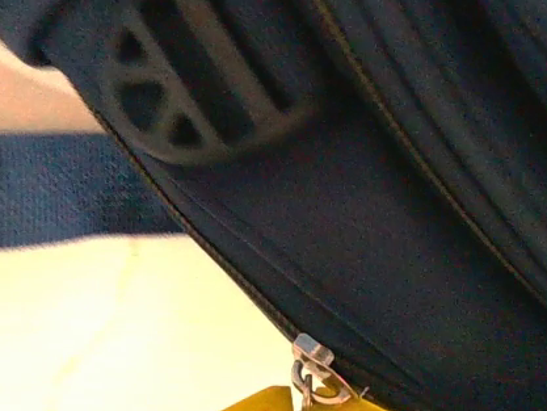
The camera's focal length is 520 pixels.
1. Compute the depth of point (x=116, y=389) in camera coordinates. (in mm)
roughly 133 millimeters
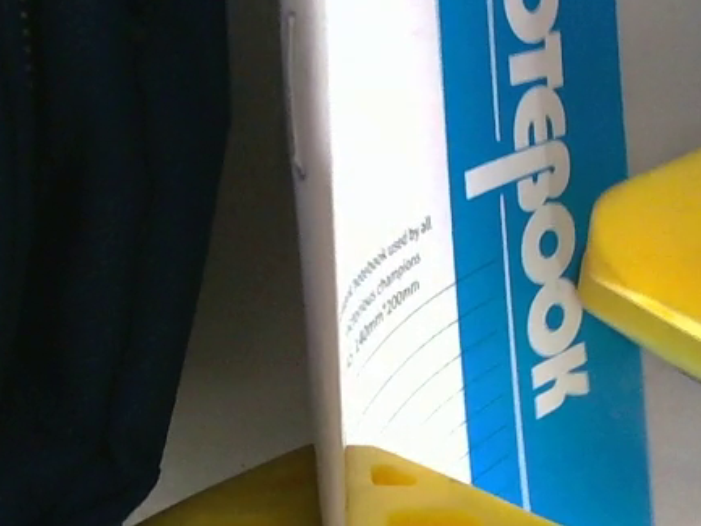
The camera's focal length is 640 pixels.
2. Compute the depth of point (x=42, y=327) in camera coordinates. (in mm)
roughly 97 millimeters
